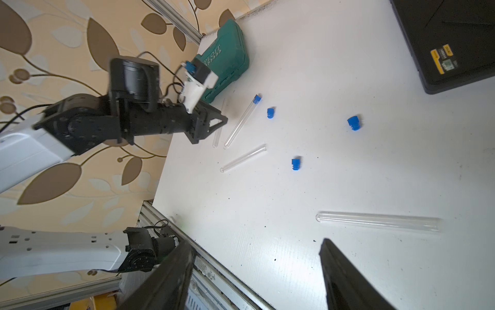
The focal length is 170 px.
Q: Should a gripper that must stay clear of the blue stopper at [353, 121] avoid moving right from the tube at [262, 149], as seen by the camera?
A: yes
Q: Suppose the black case at [447, 28] and a cup placed at the exact middle of the image trade positions. Which way does the black case at [447, 28] travel, right or left?
A: left
Q: Taking the gripper as zero, is the blue stopper's sideways error toward the camera's left or right?
A: right
